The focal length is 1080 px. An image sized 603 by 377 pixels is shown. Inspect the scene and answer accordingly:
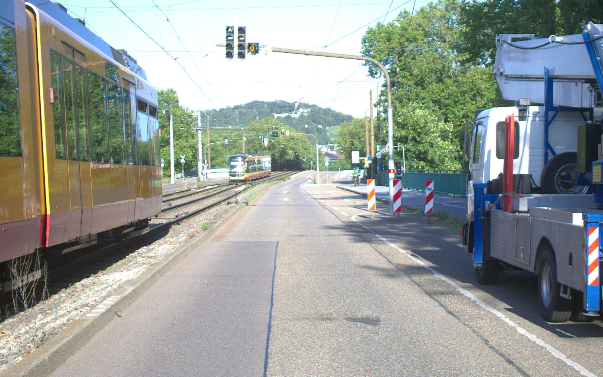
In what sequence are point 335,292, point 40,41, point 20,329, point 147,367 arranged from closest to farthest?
1. point 147,367
2. point 20,329
3. point 40,41
4. point 335,292

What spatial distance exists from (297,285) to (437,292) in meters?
1.93

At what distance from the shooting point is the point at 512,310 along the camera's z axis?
12.0 meters

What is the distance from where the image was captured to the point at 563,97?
14216 millimetres

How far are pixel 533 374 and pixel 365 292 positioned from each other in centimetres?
542

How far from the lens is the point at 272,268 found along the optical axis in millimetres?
16703

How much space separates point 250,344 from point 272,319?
1.48 meters

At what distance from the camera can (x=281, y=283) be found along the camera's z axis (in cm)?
1468

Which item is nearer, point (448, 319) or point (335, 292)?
point (448, 319)

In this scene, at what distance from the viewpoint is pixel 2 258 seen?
10.2m

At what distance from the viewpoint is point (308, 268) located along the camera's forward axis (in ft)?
55.0

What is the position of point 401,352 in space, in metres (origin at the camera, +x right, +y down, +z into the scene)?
(0.88, 1.42, 9.21)

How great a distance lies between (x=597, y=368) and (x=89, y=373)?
13.0 feet

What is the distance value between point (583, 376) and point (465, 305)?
421 cm

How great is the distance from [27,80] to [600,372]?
6.59 m

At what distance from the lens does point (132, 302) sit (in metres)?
11.8

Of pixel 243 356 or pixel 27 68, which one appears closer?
pixel 243 356

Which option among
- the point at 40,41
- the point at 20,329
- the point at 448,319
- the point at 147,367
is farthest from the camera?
the point at 40,41

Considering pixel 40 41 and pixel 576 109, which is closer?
pixel 40 41

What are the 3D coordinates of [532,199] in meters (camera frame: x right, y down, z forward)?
(2.84, 0.18, 13.11)

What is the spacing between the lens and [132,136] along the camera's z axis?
18.6 meters

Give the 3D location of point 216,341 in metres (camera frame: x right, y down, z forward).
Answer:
(-0.74, 1.39, 9.65)

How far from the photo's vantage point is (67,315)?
34.7 ft
